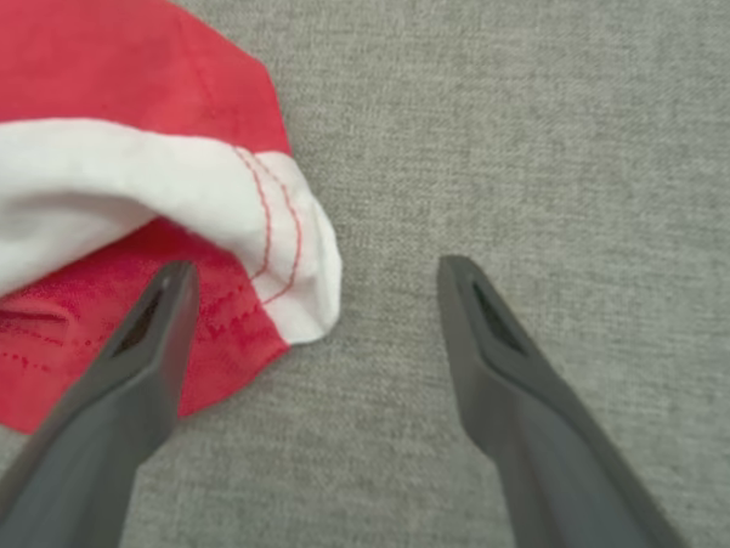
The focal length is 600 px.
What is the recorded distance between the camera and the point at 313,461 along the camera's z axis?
106mm

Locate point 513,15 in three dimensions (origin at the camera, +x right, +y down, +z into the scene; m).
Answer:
(0.034, -0.060, 0.139)

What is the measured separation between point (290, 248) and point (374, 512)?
4.6 cm

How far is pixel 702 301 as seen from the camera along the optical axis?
0.114m

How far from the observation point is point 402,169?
12.4 centimetres

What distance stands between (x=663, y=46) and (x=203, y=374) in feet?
0.391

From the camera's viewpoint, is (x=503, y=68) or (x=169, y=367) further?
(x=503, y=68)

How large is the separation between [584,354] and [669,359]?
1.4cm

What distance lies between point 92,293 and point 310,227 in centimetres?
4.5

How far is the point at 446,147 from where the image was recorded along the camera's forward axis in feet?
0.412

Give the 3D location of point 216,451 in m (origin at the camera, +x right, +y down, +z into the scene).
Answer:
(-0.026, 0.031, 0.106)

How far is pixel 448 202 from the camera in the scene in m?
0.121

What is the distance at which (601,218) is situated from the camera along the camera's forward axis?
120 mm

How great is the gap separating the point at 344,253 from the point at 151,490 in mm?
55

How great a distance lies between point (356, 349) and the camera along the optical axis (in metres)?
0.112

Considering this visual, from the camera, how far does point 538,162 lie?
0.407ft

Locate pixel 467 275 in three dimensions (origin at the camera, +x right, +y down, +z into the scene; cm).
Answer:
(1.7, 0.0, 10.3)

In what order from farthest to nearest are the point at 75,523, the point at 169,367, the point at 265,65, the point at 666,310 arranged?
the point at 265,65 → the point at 666,310 → the point at 169,367 → the point at 75,523

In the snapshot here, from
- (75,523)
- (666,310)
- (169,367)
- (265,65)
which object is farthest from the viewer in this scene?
(265,65)

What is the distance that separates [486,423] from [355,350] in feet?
0.102

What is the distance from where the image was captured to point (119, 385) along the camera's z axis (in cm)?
7.8

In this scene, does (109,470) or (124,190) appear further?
(124,190)

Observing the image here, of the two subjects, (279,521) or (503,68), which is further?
(503,68)
